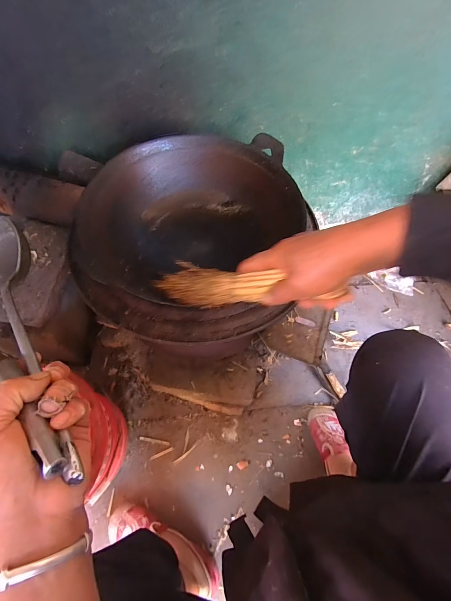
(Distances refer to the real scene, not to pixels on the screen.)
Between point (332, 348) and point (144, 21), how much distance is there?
795 millimetres

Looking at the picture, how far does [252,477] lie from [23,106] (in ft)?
3.007

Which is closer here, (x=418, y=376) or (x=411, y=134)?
(x=418, y=376)

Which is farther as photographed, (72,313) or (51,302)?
(72,313)

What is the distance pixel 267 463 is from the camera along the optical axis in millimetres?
672

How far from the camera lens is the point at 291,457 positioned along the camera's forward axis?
0.675 meters

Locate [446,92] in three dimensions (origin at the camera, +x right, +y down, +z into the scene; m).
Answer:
(0.458, -0.431, 0.608)

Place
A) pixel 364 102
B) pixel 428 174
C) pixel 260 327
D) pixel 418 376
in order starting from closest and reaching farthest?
pixel 418 376
pixel 260 327
pixel 364 102
pixel 428 174

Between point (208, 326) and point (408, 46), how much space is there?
62.0 cm

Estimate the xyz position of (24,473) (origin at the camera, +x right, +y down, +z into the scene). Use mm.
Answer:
(-123, 106, 179)

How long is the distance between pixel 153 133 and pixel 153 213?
0.189 metres

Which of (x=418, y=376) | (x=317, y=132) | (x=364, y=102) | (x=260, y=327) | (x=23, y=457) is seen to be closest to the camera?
(x=23, y=457)

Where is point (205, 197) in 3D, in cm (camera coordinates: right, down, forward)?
(-4.3, -22.8, 64.6)

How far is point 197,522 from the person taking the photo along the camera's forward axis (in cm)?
61.4

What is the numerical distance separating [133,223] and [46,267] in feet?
0.674

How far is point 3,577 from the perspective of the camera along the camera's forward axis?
159 mm

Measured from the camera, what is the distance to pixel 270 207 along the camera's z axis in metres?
0.585

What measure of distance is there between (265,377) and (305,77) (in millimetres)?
666

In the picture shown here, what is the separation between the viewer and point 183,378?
657 mm

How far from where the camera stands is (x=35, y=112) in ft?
1.961

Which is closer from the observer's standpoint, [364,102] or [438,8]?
[438,8]

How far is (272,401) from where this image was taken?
29.19 inches

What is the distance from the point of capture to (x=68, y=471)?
7.69 inches
